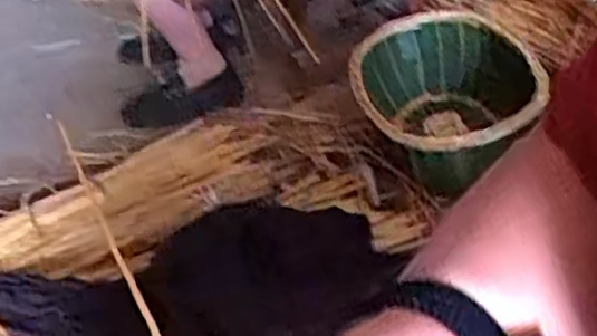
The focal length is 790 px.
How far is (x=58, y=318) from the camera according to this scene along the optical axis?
115.7 cm

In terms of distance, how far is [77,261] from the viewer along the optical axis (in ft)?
4.306

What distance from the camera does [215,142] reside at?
60.04 inches

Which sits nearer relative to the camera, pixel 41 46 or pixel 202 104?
pixel 202 104

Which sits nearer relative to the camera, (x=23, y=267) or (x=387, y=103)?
(x=23, y=267)

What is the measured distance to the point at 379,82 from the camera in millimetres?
1650

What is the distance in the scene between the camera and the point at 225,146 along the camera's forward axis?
1527 millimetres

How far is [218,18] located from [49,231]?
84.9cm

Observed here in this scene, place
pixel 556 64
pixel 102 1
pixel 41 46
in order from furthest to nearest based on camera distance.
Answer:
pixel 102 1 → pixel 41 46 → pixel 556 64

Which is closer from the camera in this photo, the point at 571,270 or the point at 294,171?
the point at 571,270

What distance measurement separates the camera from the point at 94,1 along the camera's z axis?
2653 mm

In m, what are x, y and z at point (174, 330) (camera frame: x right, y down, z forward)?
(-0.170, 0.223, 1.108)

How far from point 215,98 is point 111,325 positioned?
2.173 ft

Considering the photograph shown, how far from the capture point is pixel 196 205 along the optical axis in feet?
4.640

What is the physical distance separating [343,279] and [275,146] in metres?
0.449

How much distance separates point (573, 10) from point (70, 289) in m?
1.056

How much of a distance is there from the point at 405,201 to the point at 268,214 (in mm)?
277

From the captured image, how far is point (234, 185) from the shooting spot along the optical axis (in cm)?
144.5

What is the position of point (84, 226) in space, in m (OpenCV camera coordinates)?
(-0.362, 0.097, 1.363)

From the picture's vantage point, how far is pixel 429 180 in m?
1.429

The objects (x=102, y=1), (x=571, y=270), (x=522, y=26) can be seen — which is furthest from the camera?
(x=102, y=1)

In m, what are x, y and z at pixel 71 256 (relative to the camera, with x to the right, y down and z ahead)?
(-0.371, 0.144, 1.324)

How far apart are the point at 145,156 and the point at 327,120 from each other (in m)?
0.415
